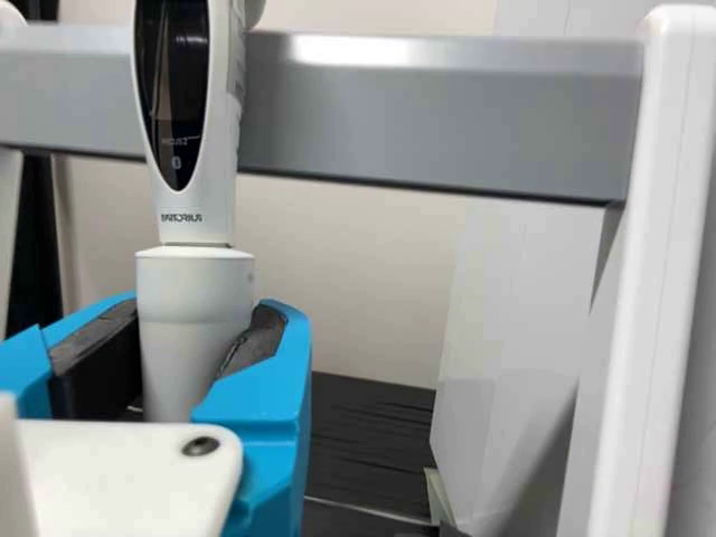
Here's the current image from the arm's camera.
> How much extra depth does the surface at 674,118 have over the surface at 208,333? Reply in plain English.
3.6 cm.
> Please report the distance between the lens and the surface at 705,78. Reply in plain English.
About 14.3 cm from the camera.
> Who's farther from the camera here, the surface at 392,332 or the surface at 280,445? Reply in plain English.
The surface at 392,332 is further.
